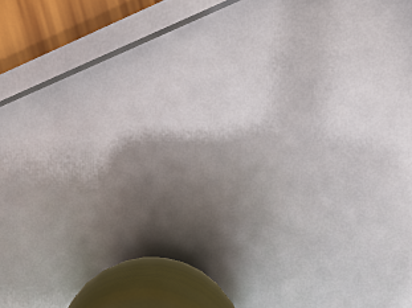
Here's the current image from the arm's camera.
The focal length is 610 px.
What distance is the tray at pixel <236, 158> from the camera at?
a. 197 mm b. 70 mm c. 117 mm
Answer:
a.
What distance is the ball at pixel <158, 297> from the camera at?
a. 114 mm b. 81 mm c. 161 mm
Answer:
c.
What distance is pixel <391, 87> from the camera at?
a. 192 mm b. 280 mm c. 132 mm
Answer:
a.
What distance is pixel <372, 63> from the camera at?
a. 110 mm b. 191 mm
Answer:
b.
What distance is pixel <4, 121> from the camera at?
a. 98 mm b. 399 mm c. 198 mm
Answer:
c.
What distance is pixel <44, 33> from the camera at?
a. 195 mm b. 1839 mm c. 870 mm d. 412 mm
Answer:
a.
